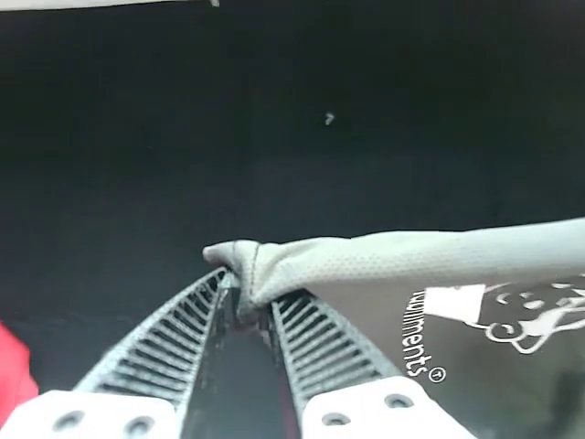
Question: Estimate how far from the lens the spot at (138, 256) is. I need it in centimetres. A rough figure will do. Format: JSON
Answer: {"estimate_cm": 35}

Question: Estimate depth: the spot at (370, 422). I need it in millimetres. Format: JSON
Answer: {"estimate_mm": 73}

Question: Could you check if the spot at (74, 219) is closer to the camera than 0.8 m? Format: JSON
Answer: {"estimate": true}

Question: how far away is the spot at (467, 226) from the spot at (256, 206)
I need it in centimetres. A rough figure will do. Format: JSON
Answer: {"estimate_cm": 17}

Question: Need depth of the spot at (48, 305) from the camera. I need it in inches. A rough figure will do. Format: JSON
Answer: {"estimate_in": 14}

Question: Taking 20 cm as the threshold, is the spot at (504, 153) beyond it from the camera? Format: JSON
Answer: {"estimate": true}

